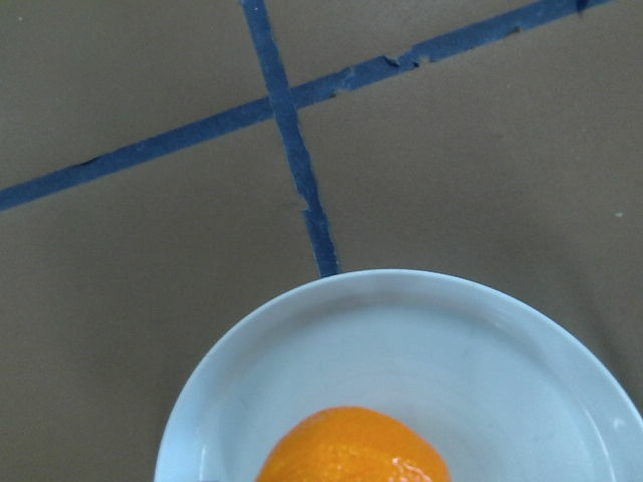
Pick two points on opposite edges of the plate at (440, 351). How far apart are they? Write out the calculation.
Real size ≈ 15.1 cm
Edges: (191, 376), (611, 376)
Size in the image = 611 − 191 = 420 px
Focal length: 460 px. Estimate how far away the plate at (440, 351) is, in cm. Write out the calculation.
Distance = focal length × real size ÷ size in the image = 460 × 15.1 ÷ 420 = 16.5 cm
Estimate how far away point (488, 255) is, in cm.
18.0
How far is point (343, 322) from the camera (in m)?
0.182
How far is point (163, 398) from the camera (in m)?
0.199
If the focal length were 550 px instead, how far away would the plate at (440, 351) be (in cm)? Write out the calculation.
Distance = focal length × real size ÷ size in the image = 550 × 15.1 ÷ 420 = 19.8 cm
